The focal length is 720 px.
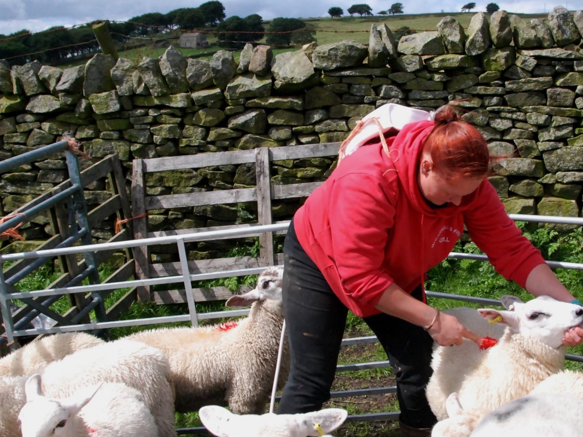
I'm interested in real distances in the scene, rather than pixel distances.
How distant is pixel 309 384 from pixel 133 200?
4.37 metres

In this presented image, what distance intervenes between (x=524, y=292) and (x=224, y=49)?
3.91 meters

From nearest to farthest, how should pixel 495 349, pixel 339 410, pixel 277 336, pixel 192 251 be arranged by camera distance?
pixel 339 410, pixel 495 349, pixel 277 336, pixel 192 251

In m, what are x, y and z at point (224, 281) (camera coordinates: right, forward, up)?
(-0.58, 6.57, -0.56)

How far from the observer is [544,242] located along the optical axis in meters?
6.05

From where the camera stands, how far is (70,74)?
708 cm

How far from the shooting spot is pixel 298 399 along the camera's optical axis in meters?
3.00

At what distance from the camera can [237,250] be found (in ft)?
22.6

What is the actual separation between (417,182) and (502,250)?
710 millimetres

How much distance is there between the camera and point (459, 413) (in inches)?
101

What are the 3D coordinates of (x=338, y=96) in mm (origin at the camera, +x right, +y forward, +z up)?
(433, 6539, 1105)

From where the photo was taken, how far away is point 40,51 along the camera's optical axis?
26.7 ft

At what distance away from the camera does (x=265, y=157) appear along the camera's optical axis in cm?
657

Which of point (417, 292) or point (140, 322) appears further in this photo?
point (140, 322)

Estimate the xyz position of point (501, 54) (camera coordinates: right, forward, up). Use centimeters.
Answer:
(182, 609, 143)

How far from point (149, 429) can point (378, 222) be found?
1540 mm

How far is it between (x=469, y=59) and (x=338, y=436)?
369cm

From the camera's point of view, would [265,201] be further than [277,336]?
Yes

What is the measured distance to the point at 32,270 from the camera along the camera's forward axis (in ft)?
15.9

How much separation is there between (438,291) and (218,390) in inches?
85.3

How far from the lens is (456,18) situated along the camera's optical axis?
6.35 metres

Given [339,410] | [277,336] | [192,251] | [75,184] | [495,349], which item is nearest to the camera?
[339,410]

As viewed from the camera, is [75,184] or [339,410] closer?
[339,410]
